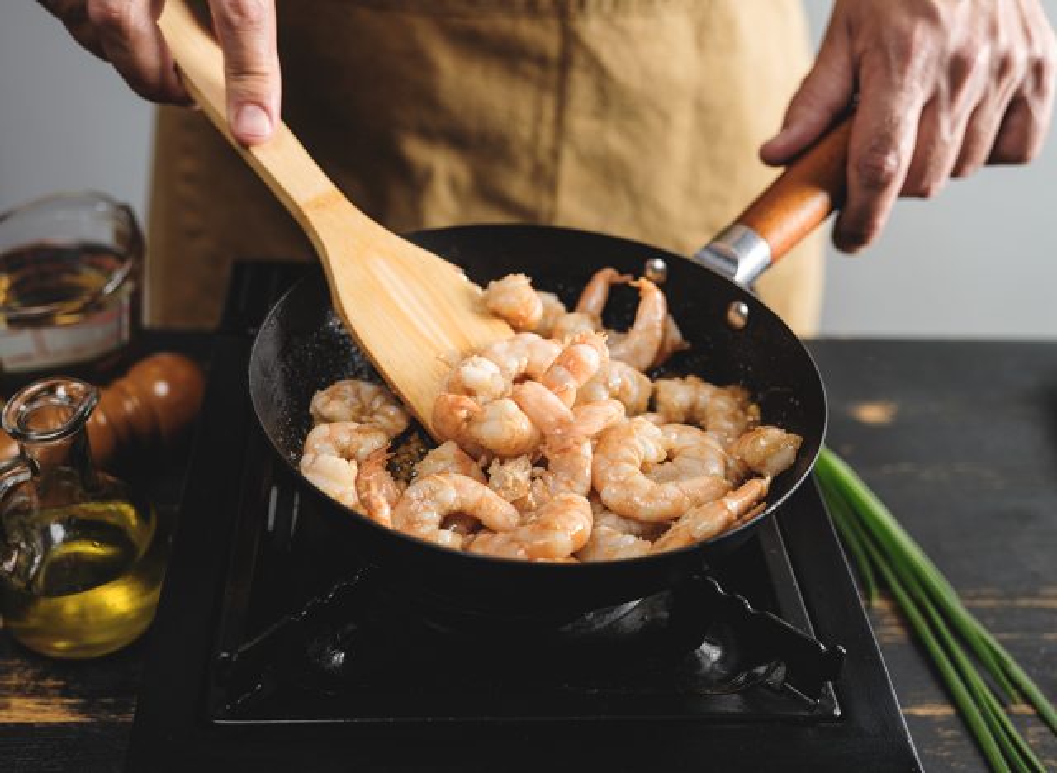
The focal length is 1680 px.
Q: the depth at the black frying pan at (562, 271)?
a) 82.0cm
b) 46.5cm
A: a
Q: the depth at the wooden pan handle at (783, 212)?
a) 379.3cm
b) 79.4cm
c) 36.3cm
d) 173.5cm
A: b
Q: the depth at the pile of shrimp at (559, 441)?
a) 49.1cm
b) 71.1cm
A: b
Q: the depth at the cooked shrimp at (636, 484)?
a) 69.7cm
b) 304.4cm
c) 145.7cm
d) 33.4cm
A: a
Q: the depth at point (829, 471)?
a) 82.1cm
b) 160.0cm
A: a
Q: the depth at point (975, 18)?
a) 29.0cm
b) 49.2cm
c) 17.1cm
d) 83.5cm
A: d
